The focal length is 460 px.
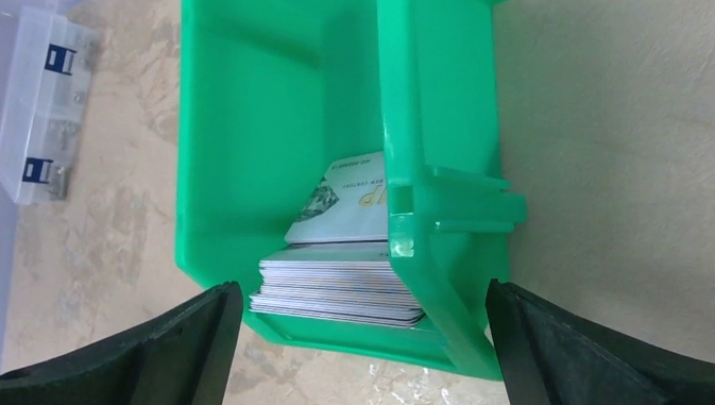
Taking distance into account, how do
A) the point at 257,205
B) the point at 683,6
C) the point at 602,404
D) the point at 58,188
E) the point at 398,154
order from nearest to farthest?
1. the point at 602,404
2. the point at 398,154
3. the point at 683,6
4. the point at 257,205
5. the point at 58,188

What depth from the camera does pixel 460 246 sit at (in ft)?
0.466

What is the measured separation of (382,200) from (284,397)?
144mm

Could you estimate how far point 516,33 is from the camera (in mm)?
183

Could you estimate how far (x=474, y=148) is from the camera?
162 mm

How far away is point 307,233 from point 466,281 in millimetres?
79

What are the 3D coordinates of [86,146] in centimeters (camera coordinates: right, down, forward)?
(-28.7, -6.0, 49.2)

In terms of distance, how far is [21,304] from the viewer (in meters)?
0.604

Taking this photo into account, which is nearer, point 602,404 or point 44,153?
point 602,404

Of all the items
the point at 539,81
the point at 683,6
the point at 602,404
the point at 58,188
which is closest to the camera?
the point at 602,404

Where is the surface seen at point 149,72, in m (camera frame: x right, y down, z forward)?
(-0.183, -0.114, 0.405)

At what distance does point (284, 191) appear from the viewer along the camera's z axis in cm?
21.8

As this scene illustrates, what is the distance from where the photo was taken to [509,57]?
18.4 centimetres

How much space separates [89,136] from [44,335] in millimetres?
239

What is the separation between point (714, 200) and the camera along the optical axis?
0.137 metres

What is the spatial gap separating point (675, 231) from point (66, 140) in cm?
55.6

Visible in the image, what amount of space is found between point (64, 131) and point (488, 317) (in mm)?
514

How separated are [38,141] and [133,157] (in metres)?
0.154

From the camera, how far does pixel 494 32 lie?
18.9 cm

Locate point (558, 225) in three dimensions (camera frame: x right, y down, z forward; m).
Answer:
(0.074, 0.009, 0.168)

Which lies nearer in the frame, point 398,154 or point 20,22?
point 398,154

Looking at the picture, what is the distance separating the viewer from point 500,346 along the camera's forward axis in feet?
0.434

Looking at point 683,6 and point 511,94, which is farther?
point 511,94
